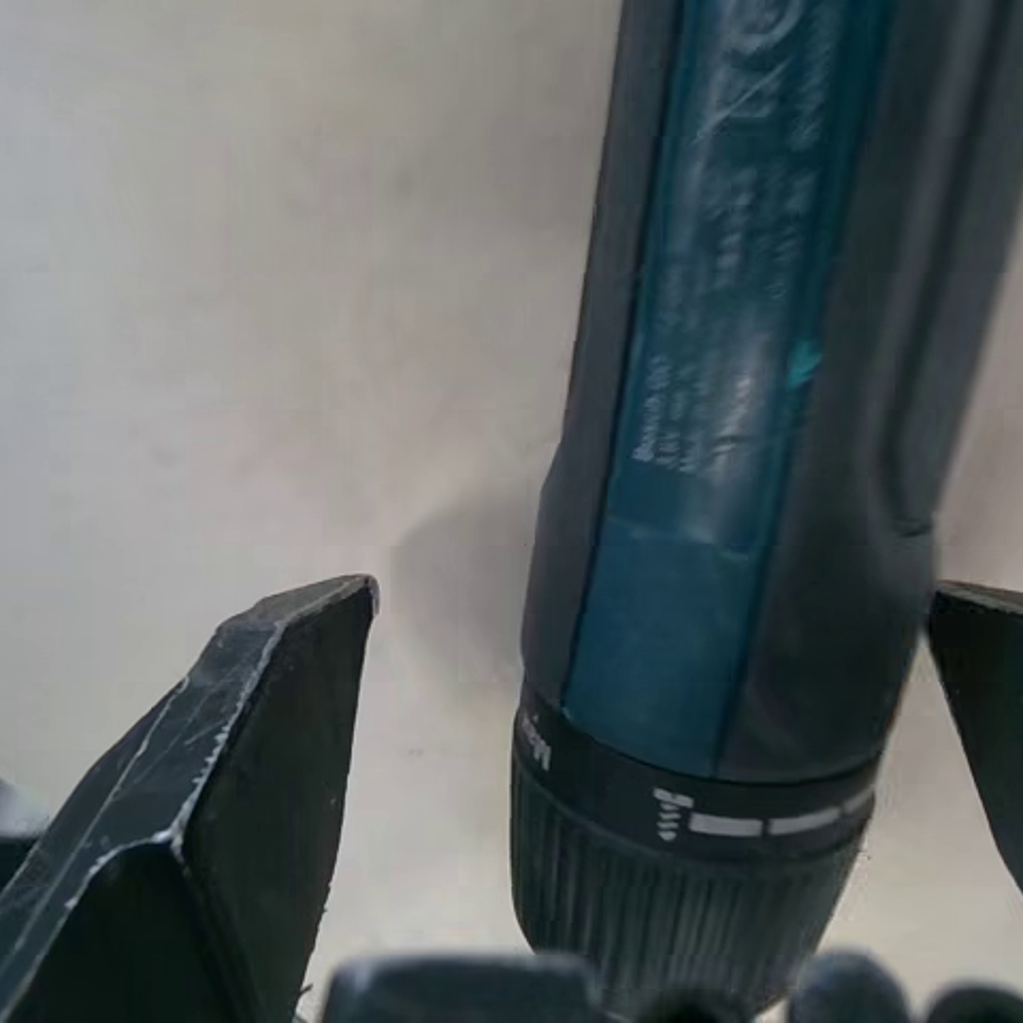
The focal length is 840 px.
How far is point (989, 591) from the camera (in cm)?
9.3
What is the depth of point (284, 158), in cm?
9.2
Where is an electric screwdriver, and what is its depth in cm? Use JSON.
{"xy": [819, 158], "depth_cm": 6.1}
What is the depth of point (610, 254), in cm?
7.0
